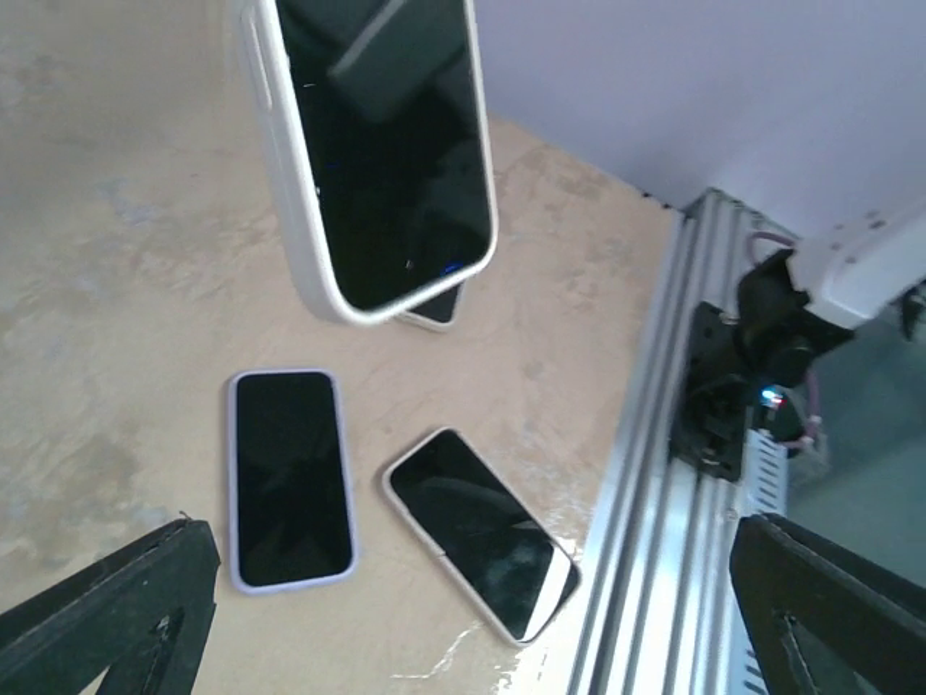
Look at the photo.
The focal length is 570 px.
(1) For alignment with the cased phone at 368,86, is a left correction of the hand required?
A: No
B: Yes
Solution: B
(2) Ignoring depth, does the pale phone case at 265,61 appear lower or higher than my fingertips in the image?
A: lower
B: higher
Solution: B
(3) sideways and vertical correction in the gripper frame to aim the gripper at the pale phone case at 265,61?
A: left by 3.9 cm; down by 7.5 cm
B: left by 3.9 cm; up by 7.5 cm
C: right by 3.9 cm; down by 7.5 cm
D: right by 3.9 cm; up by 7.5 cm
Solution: B
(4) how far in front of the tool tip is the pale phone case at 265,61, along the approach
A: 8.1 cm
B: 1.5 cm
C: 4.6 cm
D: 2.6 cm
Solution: C
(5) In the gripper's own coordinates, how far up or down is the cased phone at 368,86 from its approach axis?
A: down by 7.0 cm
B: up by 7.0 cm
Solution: B
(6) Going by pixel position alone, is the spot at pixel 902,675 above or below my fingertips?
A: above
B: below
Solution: B
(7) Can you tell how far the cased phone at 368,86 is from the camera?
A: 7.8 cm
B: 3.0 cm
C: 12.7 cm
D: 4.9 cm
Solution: C
